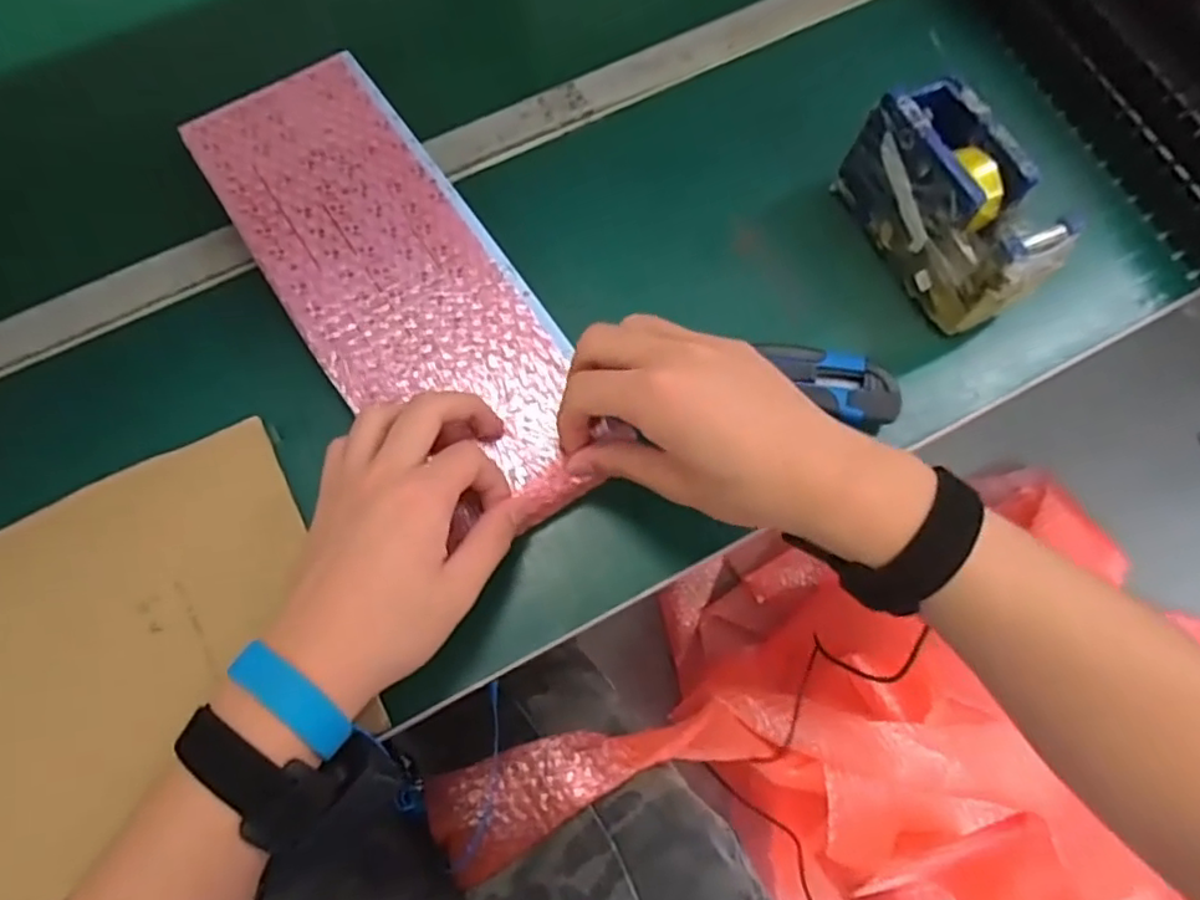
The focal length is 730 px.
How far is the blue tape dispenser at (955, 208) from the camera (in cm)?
43.2
